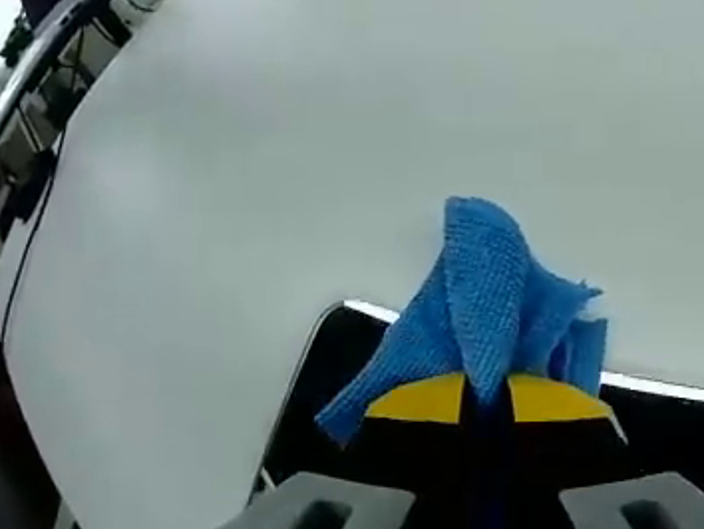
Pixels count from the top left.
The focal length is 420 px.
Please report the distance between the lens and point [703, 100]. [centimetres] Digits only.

13.2

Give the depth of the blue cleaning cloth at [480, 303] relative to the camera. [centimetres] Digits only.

10.9

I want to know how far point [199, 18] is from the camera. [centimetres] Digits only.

39.7

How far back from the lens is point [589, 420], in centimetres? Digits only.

7.8

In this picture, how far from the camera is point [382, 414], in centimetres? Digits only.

9.5

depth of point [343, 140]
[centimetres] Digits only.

21.4

